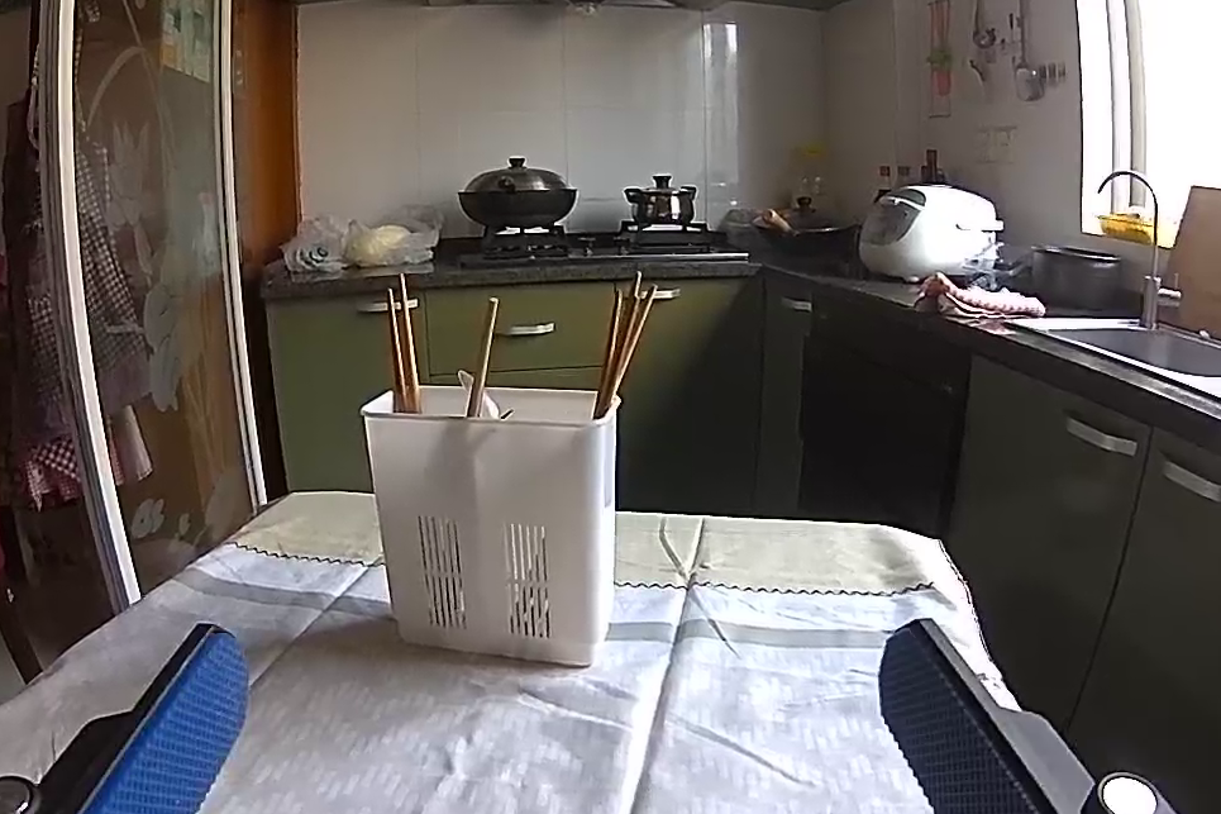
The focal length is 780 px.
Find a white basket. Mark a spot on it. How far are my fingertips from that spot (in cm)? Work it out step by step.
Where the fingertips would meet: pixel (559, 635), depth ~ 12.9 cm
White basket: pixel (494, 513), depth ~ 43.7 cm
Forward = object depth - fingertip depth = 43.7 - 12.9 = 30.8 cm
Right of the fingertips ~ -3.4 cm
Down from the fingertips ~ 1.6 cm
Total distance = sqrt(forward**2 + right**2 + down**2) = sqrt(30.8**2 + (-3.4)**2 + 1.6**2) = 31.0 cm
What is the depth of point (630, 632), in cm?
49.4
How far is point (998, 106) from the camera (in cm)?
161.2
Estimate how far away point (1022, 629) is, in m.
0.99
